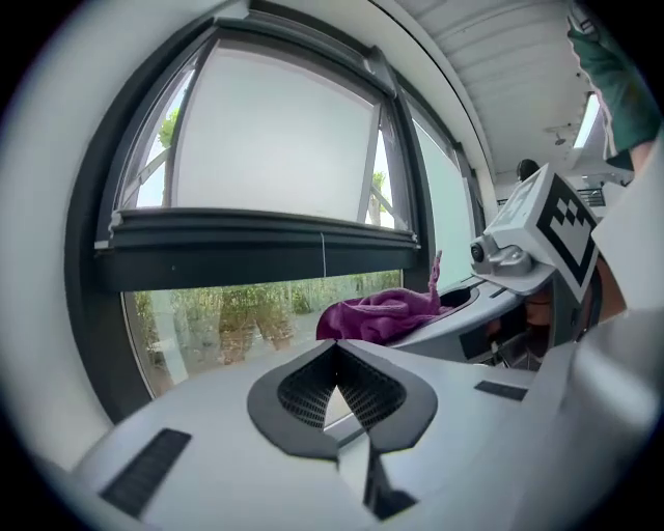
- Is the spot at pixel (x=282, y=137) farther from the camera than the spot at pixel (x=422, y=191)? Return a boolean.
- False
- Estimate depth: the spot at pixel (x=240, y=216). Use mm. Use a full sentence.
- Looking through the camera, the spot at pixel (x=240, y=216) is about 223 millimeters away.
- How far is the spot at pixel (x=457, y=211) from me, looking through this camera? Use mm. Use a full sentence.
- The distance between the lens and the spot at pixel (x=457, y=211) is 1168 millimeters.
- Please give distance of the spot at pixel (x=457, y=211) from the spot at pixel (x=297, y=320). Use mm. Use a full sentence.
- The distance of the spot at pixel (x=457, y=211) from the spot at pixel (x=297, y=320) is about 1578 millimeters.
